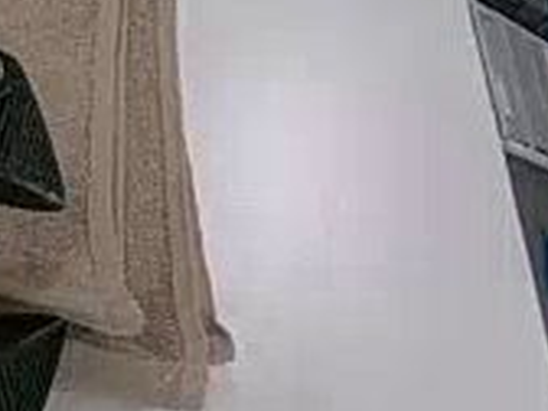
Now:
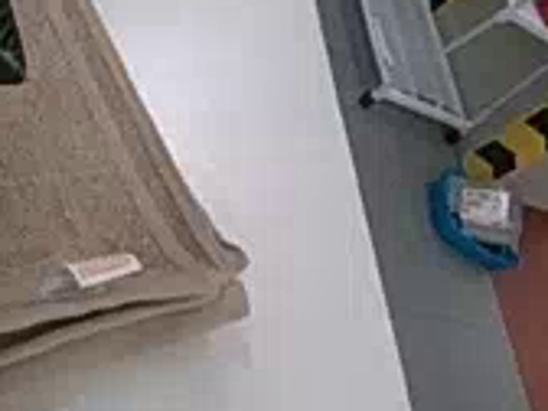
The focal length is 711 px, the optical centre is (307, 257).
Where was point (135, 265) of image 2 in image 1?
moved
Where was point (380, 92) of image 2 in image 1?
hidden
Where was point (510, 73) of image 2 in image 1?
out of view
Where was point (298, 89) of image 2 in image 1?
[467, 147]
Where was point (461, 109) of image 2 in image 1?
out of view
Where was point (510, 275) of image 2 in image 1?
out of view
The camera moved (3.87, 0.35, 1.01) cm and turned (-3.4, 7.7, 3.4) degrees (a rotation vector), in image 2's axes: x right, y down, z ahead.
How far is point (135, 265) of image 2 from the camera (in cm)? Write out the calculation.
Match in image 1: it moved, so can't triangulate
Depth by eye ≈ 28.3 cm
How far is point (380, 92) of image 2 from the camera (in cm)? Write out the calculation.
Match in image 1: hidden, so can't triangulate
Depth by eye ≈ 200.1 cm
